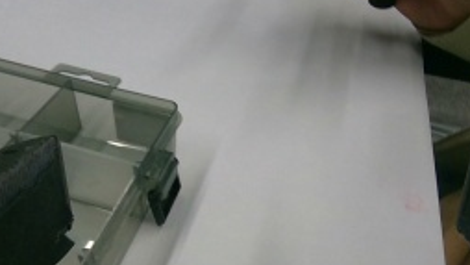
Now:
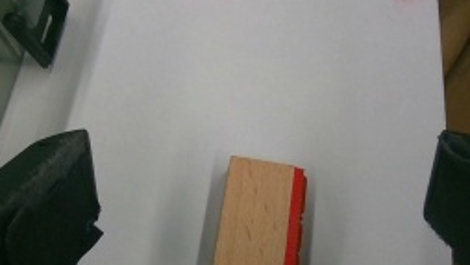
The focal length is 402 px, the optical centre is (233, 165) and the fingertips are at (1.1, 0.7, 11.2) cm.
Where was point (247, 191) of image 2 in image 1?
out of view
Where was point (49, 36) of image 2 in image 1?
[165, 205]
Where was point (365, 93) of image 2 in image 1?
out of view
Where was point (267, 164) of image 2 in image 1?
out of view
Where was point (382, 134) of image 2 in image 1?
out of view
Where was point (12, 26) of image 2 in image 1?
[152, 198]
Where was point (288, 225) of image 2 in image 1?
out of view
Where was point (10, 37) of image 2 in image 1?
[145, 204]
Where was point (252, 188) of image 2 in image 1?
out of view
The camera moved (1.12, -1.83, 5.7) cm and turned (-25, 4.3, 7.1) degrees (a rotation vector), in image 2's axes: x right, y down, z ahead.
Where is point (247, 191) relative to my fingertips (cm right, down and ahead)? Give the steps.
Same point in image 1: out of view, so can't triangulate
Depth ≈ 11.8 cm
Right of the camera = (x - centre x) · depth / focal length = (247 - 233) · 11.8 / 402 = 0.4 cm
Down from the camera = (y - centre y) · depth / focal length = (191 - 165) · 11.8 / 402 = 0.8 cm
Offset = (right, down, depth) - fingertips = (0.4, 0.8, 11.8) - (1.1, 0.7, 11.2) = (-0.7, 0.1, 0.6) cm
If I closed now, would that point be between the fingertips? yes
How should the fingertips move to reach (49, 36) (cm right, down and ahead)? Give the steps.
Same point in image 1: (165, 205)
Lens distortion: small
Corrected for the turn = (165, 205) rotated by (25, -4.3, -7.1) degrees = (123, 35)
Disparity in x = 123 - 49 = 74 px
Pixels from centre = 123 - 233 = -110 px
Depth = (focal length · move right - pixels from centre · move ahead) / disparity = (402 · 1.12 - (-110) · 5.7) / 74 = (450.24 - (-627)) / 74 = 1077.24 / 74 = 14.6 cm
Right of the camera = (x - centre x) · depth / focal length = (49 - 233) · 14.6 / 402 = -6.7 cm
Down from the camera = (y - centre y) · depth / focal length = (36 - 165) · 14.6 / 402 = -4.7 cm
Offset = (right, down, depth) - fingertips = (-6.7, -4.7, 14.6) - (1.1, 0.7, 11.2) = (-7.8, -5.4, 3.4) cm
If I closed now, would that point be between the fingertips? no
